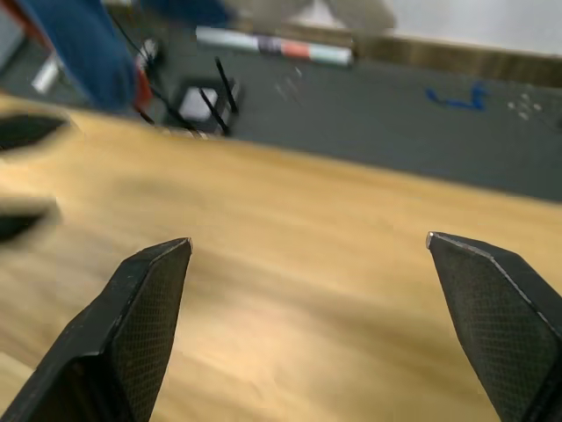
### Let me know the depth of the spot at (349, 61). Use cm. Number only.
108.1

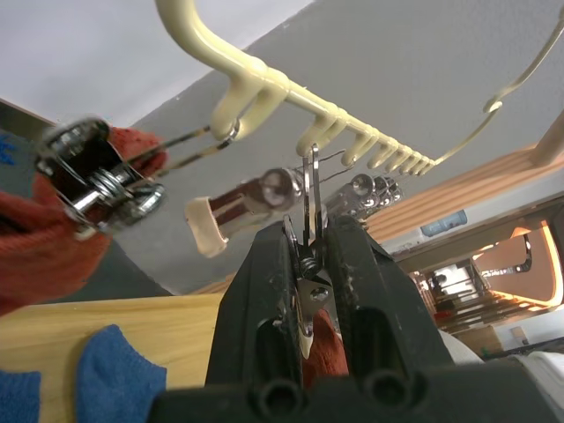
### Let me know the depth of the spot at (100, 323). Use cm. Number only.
27.7

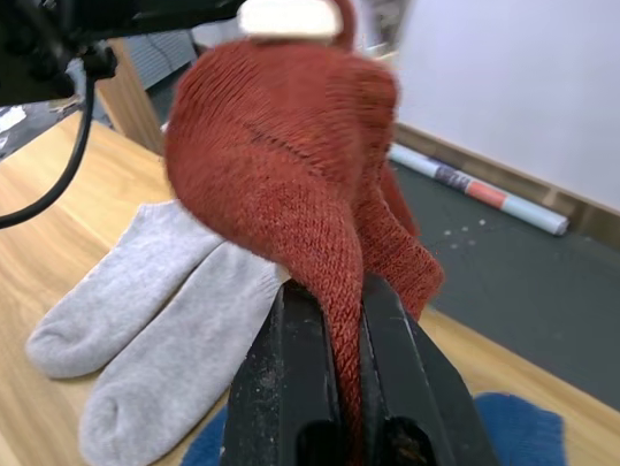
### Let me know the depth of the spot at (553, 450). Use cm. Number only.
22.4

